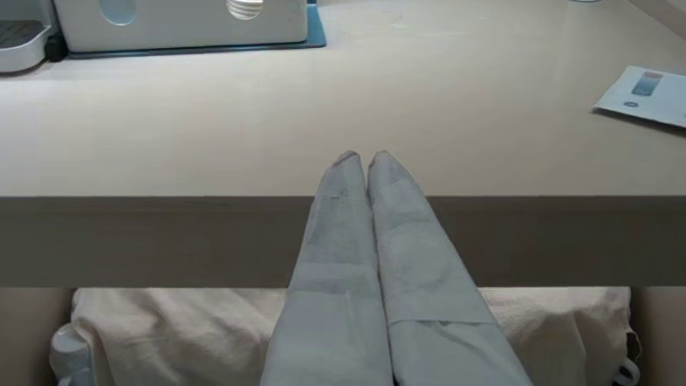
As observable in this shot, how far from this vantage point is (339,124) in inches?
20.22

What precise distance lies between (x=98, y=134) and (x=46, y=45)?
204 millimetres

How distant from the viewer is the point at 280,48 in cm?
66.5

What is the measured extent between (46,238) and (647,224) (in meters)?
0.470

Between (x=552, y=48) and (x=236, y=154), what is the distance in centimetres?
40.8

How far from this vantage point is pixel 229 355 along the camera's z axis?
2.364 feet

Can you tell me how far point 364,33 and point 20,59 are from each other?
15.46 inches

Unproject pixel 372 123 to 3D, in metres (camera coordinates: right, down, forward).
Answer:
(0.024, -0.062, 0.514)

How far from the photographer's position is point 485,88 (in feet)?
1.900

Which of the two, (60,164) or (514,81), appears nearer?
(60,164)

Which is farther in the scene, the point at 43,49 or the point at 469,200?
the point at 43,49

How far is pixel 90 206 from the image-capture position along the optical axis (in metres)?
0.422

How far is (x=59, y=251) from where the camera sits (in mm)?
449

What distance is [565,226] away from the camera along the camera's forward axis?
0.444 meters

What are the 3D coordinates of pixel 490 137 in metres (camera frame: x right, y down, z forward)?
(0.125, -0.048, 0.498)

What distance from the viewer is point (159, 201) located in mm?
420

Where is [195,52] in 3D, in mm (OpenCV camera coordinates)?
(-173, -162, 653)

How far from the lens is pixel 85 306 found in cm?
73.8

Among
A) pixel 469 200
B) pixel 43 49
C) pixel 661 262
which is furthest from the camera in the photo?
pixel 43 49

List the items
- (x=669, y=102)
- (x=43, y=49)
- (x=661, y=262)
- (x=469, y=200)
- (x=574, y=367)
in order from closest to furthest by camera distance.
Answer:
(x=469, y=200) → (x=661, y=262) → (x=669, y=102) → (x=43, y=49) → (x=574, y=367)

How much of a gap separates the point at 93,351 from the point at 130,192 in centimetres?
38.3

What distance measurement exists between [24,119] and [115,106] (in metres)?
0.083

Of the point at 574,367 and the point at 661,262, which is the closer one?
the point at 661,262
